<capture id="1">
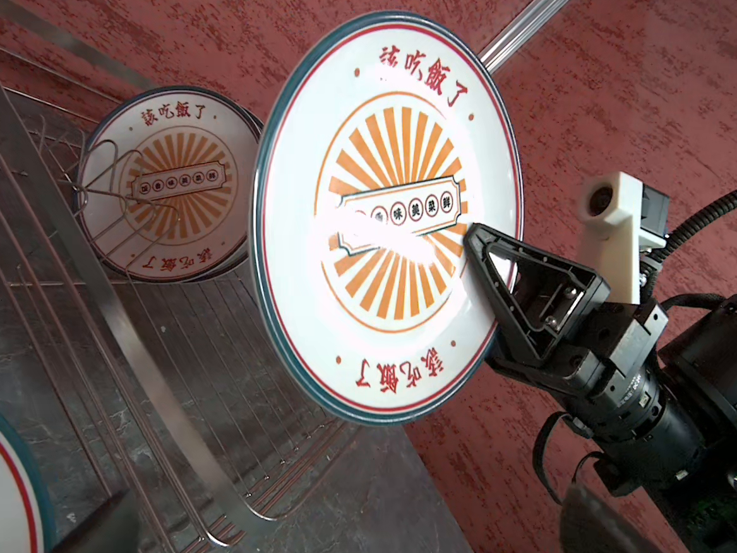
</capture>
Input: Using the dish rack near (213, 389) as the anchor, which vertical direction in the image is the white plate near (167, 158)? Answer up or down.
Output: up
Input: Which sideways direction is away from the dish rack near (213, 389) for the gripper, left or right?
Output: right
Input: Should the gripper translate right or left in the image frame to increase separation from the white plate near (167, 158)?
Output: right
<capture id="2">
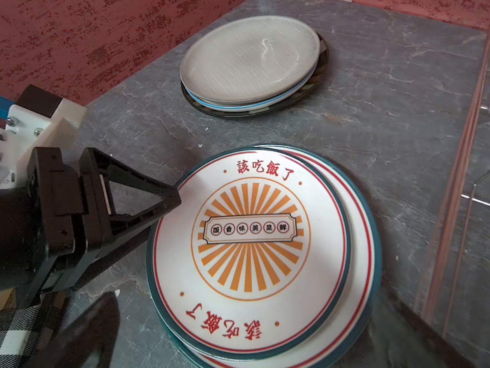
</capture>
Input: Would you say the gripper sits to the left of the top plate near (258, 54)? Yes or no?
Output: yes
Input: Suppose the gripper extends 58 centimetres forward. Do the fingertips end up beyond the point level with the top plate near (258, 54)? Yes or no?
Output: yes
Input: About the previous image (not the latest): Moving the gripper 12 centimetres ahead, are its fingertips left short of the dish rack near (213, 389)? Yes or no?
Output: yes
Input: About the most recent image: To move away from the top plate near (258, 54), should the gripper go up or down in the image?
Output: down
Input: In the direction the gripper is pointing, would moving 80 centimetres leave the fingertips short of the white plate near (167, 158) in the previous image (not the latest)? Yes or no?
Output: no
